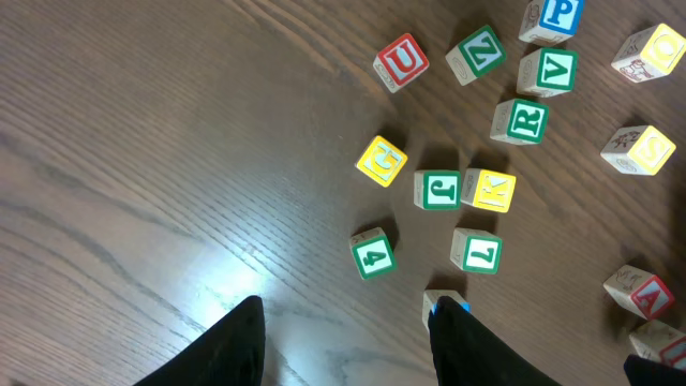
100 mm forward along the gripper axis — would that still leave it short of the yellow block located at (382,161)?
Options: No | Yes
Yes
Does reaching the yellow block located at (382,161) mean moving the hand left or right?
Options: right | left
right
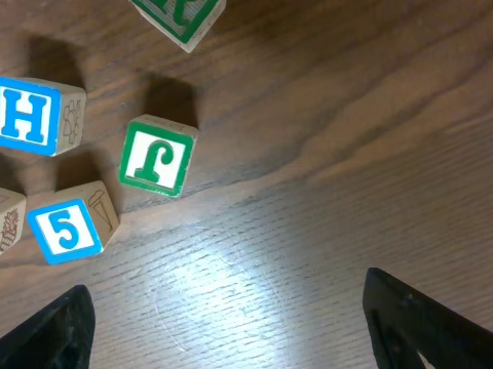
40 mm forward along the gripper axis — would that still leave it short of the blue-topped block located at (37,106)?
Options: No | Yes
Yes
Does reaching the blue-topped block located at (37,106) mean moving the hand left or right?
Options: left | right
left
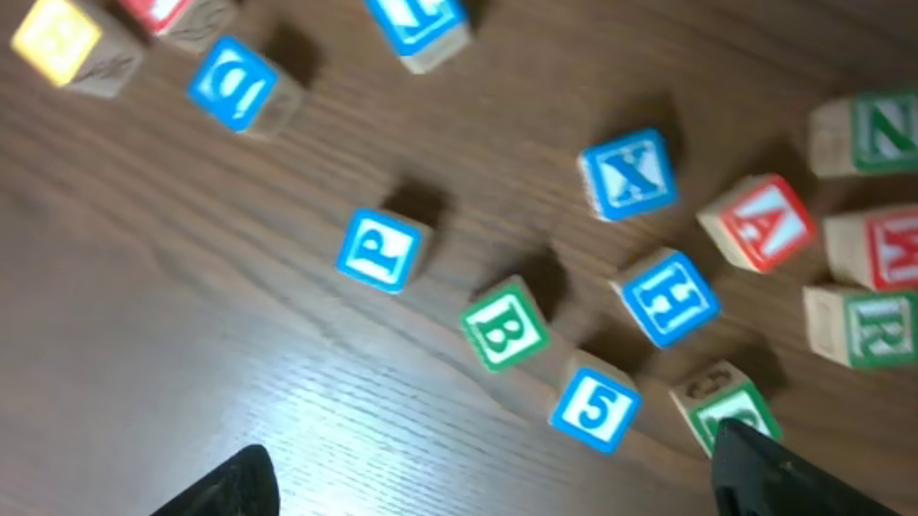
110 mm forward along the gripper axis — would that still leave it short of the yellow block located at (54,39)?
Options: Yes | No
Yes
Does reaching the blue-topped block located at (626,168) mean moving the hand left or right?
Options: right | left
right
